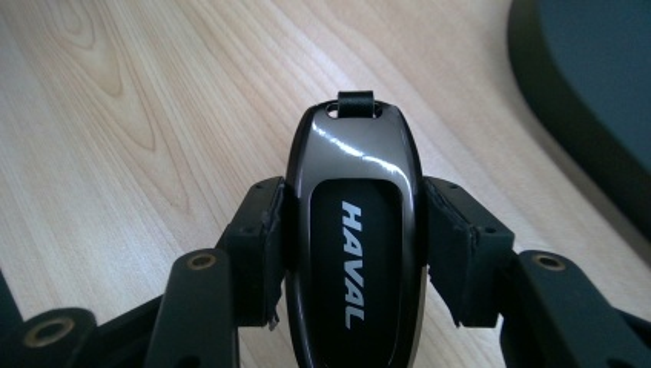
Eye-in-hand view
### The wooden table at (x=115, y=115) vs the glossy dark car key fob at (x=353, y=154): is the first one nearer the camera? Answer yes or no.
No.

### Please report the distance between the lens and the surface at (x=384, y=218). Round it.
About 8 cm.

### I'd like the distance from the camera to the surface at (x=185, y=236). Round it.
About 17 cm.

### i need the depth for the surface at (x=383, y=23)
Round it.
About 18 cm.

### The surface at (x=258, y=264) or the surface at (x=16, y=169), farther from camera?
The surface at (x=16, y=169).

